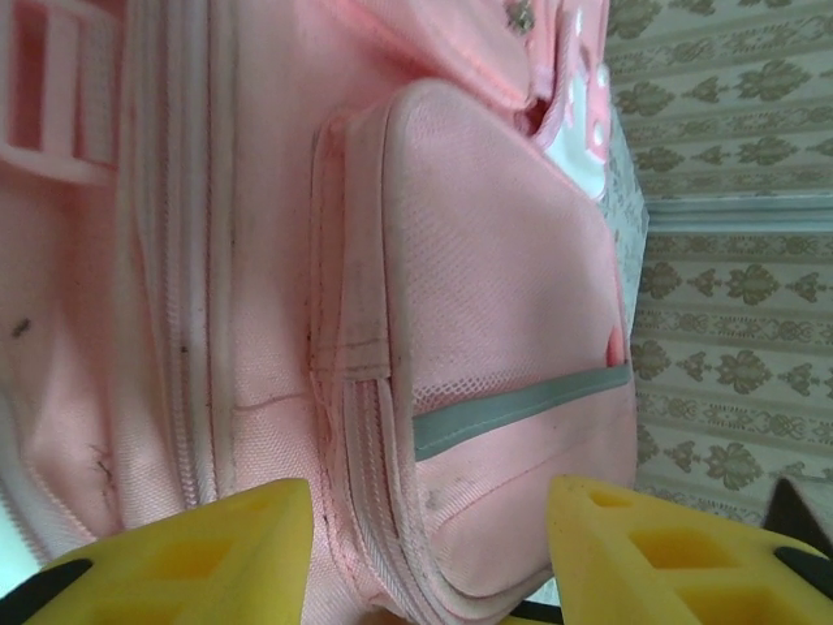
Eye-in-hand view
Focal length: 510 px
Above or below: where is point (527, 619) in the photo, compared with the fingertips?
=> below
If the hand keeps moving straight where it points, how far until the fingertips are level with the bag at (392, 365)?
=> about 0.026 m
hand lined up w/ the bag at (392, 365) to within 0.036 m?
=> yep
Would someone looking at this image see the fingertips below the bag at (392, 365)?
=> yep
